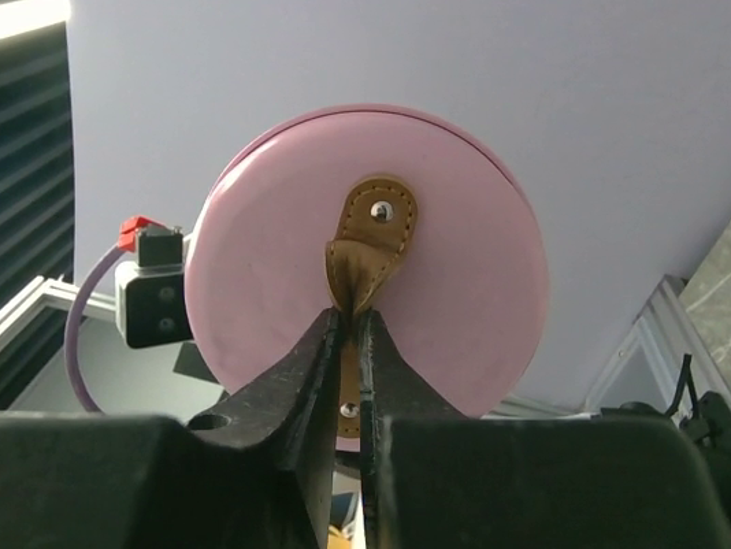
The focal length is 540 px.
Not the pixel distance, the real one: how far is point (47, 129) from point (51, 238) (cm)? 74.1
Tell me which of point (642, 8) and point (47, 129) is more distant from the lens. point (47, 129)
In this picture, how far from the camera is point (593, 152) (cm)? 65.5
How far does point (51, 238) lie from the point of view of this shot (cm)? 354.0
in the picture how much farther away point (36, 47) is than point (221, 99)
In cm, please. 221.6
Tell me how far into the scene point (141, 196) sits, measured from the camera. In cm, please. 81.0
